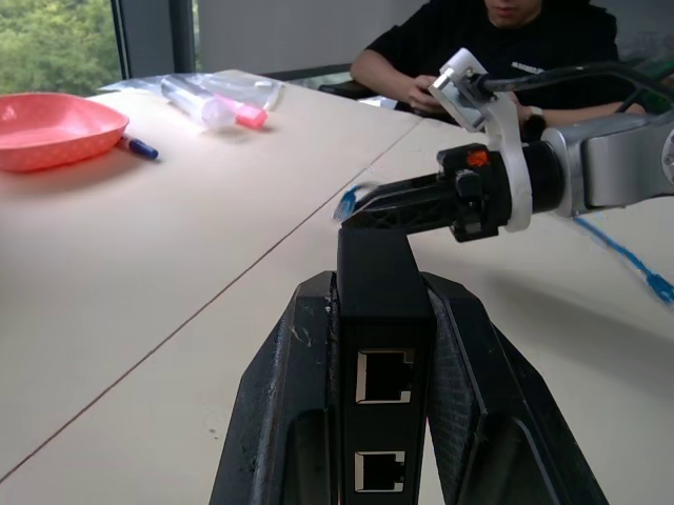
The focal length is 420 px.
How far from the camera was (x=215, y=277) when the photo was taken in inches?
12.13

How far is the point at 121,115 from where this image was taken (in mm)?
487

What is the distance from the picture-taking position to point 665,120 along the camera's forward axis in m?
0.241

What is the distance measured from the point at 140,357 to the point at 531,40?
111.6 cm

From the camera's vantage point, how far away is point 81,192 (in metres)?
0.398

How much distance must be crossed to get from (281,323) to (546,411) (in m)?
0.045

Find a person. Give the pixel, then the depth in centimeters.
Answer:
(496, 41), 101.8 centimeters

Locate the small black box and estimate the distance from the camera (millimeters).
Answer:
[385,316], 71 millimeters

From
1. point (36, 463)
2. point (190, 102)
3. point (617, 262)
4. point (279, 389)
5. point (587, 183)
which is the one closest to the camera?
point (279, 389)

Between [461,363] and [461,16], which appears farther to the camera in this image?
[461,16]

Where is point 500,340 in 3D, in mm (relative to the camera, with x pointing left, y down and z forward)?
(-27, 14, 69)

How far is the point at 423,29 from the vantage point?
1.080 metres

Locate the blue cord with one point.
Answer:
(632,263)

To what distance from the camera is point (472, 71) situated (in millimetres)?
250

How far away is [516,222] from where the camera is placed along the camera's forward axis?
0.844ft

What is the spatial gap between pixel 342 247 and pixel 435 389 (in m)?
0.036

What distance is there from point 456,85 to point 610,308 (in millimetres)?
209

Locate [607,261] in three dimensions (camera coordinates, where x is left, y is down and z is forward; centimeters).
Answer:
(-25.1, 0.6, 38.1)

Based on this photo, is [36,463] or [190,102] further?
[190,102]

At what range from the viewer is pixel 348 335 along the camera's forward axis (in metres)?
0.072
